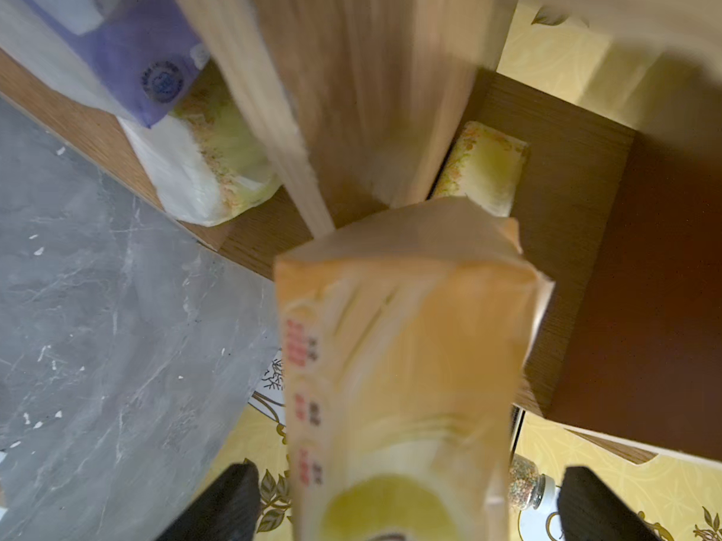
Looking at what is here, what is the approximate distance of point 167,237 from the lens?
1.048 ft

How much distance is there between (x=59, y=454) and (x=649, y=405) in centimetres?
38.6

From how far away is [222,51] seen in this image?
0.182 ft

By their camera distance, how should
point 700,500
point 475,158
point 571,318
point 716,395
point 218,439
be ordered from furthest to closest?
point 700,500 > point 218,439 > point 571,318 > point 475,158 > point 716,395

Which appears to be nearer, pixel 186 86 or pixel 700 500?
pixel 186 86

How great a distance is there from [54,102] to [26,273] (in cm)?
9.4

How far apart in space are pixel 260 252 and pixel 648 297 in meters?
0.290

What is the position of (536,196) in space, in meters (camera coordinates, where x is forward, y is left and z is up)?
(0.344, -0.160, 0.063)

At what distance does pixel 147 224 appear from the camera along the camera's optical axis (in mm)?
297

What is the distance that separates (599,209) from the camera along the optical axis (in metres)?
0.333

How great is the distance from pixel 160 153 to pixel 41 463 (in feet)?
0.760

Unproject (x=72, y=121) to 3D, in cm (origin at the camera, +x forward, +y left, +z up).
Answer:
(19.8, 13.2, 6.5)

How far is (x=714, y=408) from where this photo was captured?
5.62 inches

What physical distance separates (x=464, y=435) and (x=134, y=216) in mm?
278

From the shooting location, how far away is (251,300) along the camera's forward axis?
1.640 ft

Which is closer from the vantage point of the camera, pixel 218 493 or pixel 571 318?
pixel 218 493

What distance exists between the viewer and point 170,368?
0.399 metres

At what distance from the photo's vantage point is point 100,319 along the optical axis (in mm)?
294

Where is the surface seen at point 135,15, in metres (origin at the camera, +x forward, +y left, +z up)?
(0.133, 0.071, 0.076)

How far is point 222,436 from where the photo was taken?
0.595 meters

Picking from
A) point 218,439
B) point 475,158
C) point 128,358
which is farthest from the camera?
point 218,439

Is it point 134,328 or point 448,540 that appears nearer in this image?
point 448,540
